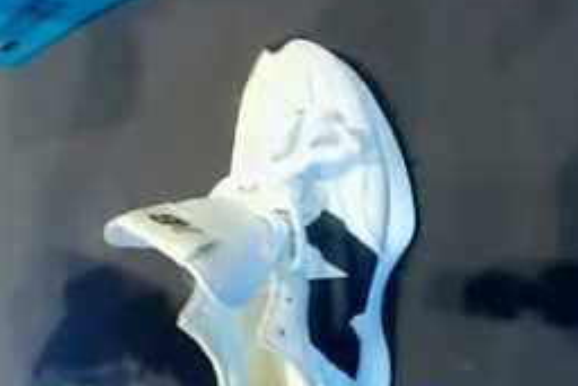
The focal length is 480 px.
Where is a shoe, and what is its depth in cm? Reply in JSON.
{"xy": [294, 272], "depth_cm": 24.3}
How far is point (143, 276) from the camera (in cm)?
48.1
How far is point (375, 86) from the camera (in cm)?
30.0
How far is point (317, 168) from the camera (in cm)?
24.8
